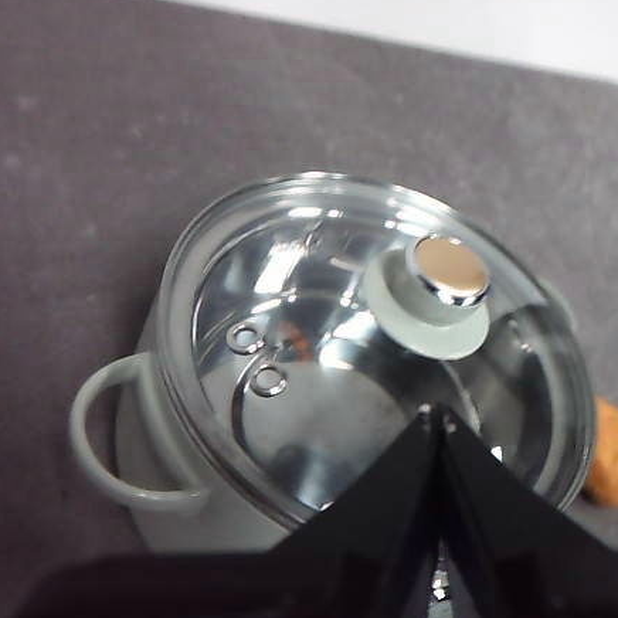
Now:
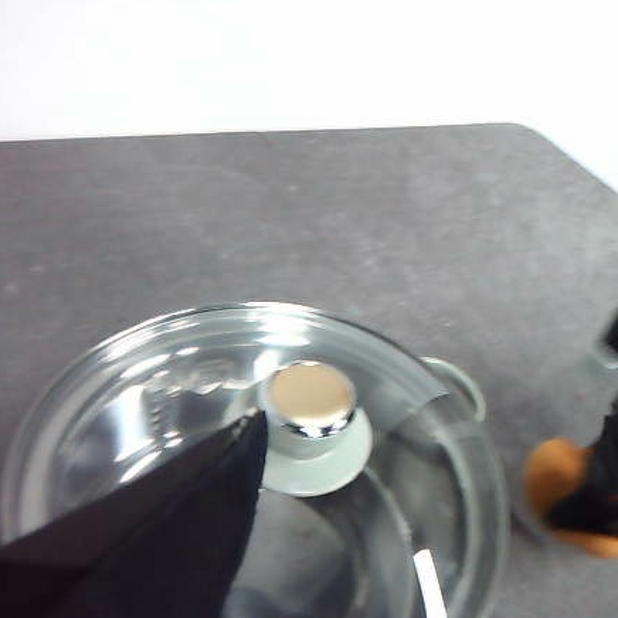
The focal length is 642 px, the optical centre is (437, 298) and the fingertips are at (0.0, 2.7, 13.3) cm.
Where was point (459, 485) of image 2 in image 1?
[548, 392]
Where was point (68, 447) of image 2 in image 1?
[214, 267]
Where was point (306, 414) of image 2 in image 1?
[444, 281]
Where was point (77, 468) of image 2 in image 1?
[217, 289]
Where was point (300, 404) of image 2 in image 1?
[441, 271]
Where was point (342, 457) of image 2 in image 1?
[461, 333]
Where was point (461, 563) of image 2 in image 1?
[542, 458]
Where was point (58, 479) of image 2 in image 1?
[202, 293]
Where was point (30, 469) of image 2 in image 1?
[181, 275]
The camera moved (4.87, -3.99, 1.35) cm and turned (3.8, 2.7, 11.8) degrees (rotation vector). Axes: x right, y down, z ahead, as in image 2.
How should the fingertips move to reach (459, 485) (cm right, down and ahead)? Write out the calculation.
In image 1: (548, 392)
Lens distortion: small
Corrected for the turn = (548, 392) rotated by (-3.8, -2.7, -11.8) degrees = (540, 413)
Parallax in x = 540 - 459 = 81 px
Pixels from centre = 540 - 437 = 103 px
Depth = (focal length * move right - pixels from centre * move ahead) / parallax = (642 * 4.87 - 103 * 1.35) / 81 = (3126.54 - 139.05) / 81 = 2987.49 / 81 = 36.9 cm
Right of the camera = (x - centre x) * depth / focal length = (459 - 437) * 36.9 / 642 = 1.3 cm
Down from the camera = (y - centre y) * depth / focal length = (485 - 298) * 36.9 / 642 = 10.7 cm
From the fingertips = (right, down, depth) - fingertips = (1.3, 10.7, 36.9) - (0.0, 2.7, 13.3) = (1.3, 8.0, 23.6) cm
Between the fingers? no
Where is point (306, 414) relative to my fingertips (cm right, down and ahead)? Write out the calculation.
In image 1: (444, 281)
Lens distortion: small
Corrected for the turn = (444, 281) rotated by (-3.8, -2.7, -11.8) degrees = (415, 325)
Parallax in x = 415 - 306 = 109 px
Pixels from centre = 415 - 437 = -22 px
Depth = (focal length * move right - pixels from centre * move ahead) / parallax = (642 * 4.87 - (-22) * 1.35) / 109 = (3126.54 - (-29.7)) / 109 = 3156.24 / 109 = 29.0 cm
Right of the camera = (x - centre x) * depth / focal length = (306 - 437) * 29.0 / 642 = -5.9 cm
Down from the camera = (y - centre y) * depth / focal length = (414 - 298) * 29.0 / 642 = 5.2 cm
From the fingertips = (right, down, depth) - fingertips = (-5.9, 5.2, 29.0) - (0.0, 2.7, 13.3) = (-5.9, 2.5, 15.7) cm
Between the fingers? no
